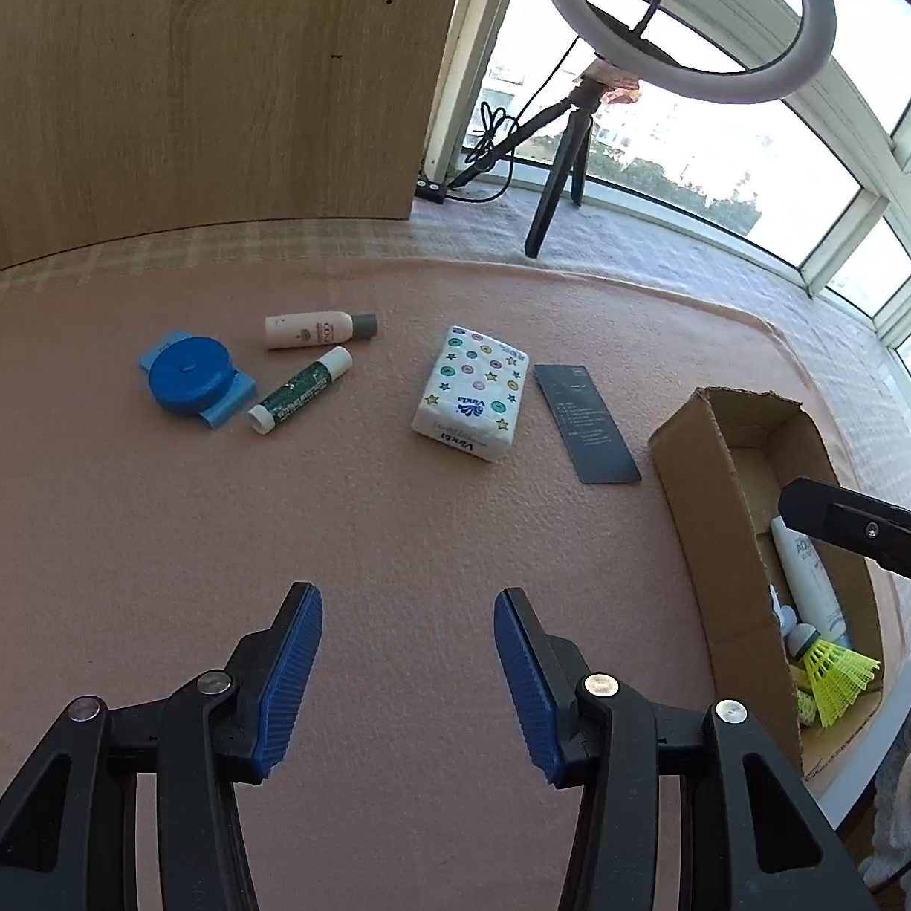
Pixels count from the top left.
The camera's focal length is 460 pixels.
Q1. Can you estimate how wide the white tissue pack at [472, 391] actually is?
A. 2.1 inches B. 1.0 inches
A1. A

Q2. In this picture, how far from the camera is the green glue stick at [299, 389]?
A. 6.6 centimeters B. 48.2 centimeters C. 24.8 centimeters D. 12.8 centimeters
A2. C

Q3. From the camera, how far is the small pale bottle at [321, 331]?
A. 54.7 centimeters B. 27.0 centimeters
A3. B

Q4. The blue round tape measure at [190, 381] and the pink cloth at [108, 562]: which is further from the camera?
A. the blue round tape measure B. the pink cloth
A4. A

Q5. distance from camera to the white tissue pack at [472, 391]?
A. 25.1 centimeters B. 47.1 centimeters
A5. A

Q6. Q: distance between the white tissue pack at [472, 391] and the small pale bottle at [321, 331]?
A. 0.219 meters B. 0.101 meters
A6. B

